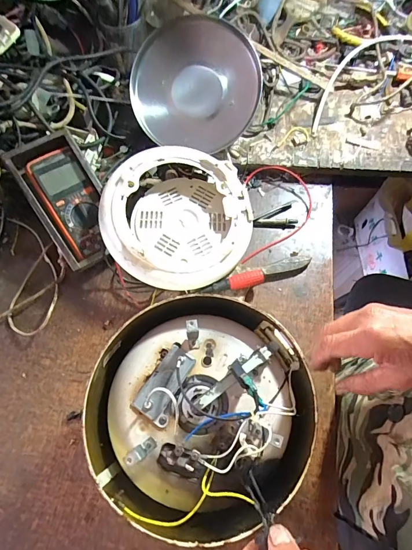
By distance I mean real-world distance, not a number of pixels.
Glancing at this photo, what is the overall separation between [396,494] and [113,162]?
24.63 inches

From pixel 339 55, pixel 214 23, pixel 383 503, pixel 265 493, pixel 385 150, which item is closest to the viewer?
pixel 383 503

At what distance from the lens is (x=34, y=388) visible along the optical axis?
0.505 m

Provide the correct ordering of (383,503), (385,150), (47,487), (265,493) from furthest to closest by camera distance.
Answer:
(385,150)
(47,487)
(265,493)
(383,503)

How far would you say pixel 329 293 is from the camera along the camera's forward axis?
564 millimetres

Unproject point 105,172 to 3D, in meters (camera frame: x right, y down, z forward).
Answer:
(-0.184, -0.187, 0.628)

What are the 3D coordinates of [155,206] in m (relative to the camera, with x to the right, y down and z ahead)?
(-0.083, -0.113, 0.575)

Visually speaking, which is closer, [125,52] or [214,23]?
[214,23]

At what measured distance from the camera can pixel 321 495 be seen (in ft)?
1.531

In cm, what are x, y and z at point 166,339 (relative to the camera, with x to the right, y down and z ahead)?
(-4.7, 7.6, 40.6)

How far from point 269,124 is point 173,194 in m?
0.225

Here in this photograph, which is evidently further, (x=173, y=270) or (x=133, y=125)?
(x=133, y=125)

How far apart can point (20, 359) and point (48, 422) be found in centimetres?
10.4

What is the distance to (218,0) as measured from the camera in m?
0.719

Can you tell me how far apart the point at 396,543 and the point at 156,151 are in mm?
547

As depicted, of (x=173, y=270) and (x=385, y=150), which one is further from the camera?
(x=385, y=150)

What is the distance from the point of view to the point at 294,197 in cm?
61.6

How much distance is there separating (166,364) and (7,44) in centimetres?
57.2

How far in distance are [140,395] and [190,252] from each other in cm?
24.4

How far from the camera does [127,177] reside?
0.511 m

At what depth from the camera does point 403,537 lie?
0.297 meters

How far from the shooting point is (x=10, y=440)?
48.0 centimetres

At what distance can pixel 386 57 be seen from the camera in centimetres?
66.9
